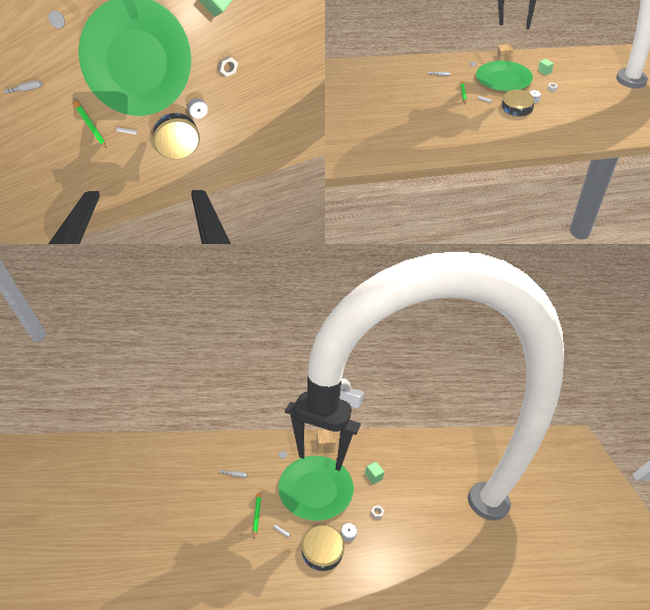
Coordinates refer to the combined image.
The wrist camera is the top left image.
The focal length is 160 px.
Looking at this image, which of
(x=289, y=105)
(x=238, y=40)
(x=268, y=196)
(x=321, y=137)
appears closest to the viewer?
(x=238, y=40)

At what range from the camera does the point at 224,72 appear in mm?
254

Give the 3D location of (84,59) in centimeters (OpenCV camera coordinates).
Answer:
(-11.9, -9.5, 23.9)

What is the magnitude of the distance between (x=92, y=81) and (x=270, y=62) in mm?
294

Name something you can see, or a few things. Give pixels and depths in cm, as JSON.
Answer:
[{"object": "plate", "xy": [134, 56], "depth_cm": 25.1}, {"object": "pencil", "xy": [89, 122], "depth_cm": 29.0}, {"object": "can", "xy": [175, 136], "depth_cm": 27.7}, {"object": "coin", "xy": [56, 19], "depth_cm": 23.0}, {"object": "plug", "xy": [24, 87], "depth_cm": 25.9}, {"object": "nut", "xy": [231, 68], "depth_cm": 25.9}]

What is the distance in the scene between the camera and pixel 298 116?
305 mm

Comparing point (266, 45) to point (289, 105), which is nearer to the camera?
point (266, 45)

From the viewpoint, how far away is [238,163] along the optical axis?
349mm

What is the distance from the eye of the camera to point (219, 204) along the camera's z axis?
5.101 ft

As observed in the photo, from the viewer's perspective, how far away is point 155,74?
0.862 ft

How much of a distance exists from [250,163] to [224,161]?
0.192ft

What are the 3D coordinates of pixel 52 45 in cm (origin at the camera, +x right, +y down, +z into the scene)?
(-17.0, -11.8, 24.5)

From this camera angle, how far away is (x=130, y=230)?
5.542ft

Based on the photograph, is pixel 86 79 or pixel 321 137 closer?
pixel 86 79

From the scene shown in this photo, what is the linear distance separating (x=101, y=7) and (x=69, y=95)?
150mm

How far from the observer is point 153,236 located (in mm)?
1746

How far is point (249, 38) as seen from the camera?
0.810 feet

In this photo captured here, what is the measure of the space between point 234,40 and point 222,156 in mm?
224
